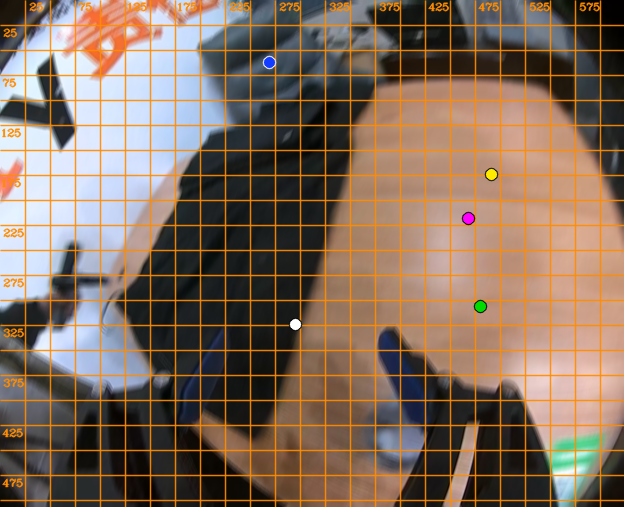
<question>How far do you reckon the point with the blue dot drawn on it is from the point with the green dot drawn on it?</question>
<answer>130.4 centimeters or so.</answer>
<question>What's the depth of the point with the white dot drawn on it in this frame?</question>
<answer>23.3 centimeters.</answer>
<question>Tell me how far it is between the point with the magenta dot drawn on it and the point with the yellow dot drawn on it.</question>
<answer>Around 7.1 centimeters, point to point.</answer>
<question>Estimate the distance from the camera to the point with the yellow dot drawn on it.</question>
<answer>About 18.5 centimeters.</answer>
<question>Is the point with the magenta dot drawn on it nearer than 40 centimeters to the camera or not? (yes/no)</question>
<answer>Yes</answer>
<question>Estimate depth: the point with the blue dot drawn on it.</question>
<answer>Roughly 87.1 centimeters.</answer>
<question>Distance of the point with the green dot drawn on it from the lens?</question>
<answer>15.0 centimeters or so.</answer>
